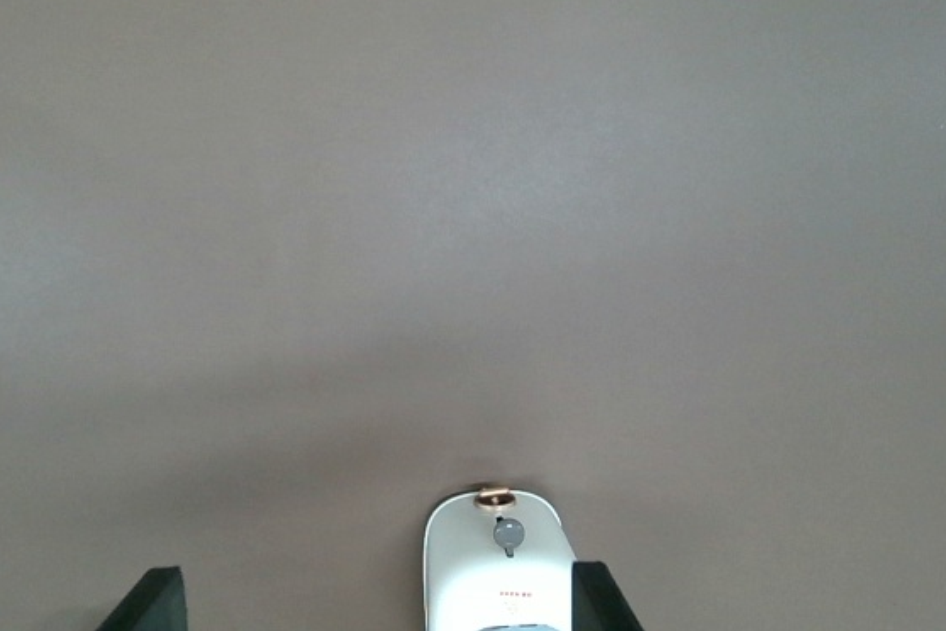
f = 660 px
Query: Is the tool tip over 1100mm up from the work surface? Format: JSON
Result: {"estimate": false}
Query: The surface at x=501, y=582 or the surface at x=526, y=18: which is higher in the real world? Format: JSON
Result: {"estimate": "surface at x=501, y=582"}
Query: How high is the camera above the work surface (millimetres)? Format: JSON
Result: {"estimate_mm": 626}
